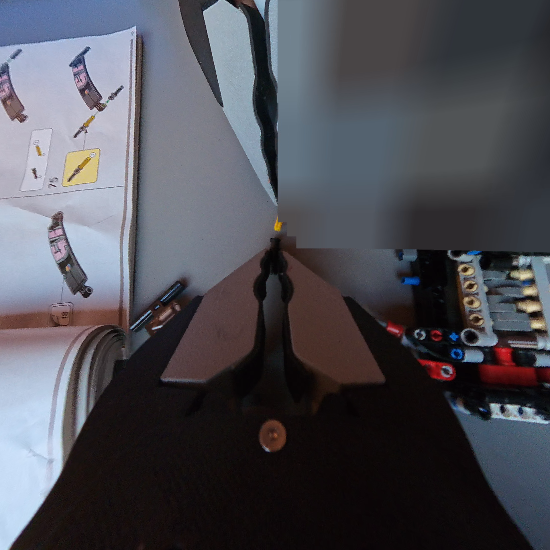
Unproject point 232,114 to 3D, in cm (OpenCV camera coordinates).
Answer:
(-2.5, -9.3, 13.4)

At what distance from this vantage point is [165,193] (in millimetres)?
170

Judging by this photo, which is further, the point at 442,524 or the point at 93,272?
the point at 93,272

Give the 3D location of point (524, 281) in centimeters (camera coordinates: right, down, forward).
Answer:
(12.7, 0.3, 11.7)

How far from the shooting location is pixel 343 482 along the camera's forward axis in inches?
1.71

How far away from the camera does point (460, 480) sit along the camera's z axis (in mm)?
47

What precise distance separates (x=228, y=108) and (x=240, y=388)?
0.15 m

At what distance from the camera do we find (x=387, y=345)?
75mm

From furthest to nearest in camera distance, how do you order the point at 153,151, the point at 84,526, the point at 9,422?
the point at 153,151, the point at 9,422, the point at 84,526

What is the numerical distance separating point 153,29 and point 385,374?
0.32 meters

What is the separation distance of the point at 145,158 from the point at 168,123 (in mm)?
35

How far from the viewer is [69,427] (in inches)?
4.18

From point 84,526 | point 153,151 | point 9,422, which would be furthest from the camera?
point 153,151

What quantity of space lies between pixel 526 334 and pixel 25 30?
44.8 centimetres

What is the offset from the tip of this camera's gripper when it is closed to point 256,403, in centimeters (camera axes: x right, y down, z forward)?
(-1.1, 9.0, -1.7)

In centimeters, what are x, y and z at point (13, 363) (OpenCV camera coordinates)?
(-12.1, 4.1, 10.7)

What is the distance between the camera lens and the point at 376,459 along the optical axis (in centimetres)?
4.7

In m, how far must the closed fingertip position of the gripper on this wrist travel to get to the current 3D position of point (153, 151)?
0.13

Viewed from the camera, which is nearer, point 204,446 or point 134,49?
point 204,446

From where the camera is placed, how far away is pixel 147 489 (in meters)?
0.04

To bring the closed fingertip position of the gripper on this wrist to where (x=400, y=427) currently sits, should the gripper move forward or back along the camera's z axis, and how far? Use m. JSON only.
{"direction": "back", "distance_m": 0.098}

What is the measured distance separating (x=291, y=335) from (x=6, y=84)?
12.53 inches

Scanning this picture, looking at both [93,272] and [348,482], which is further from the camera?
[93,272]

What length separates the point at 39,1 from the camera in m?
0.22

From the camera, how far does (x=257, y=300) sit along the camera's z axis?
0.09 meters

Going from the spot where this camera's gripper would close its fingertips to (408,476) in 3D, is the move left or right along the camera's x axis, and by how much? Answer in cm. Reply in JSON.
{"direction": "right", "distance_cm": 2.6}

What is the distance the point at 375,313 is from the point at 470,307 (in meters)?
0.05
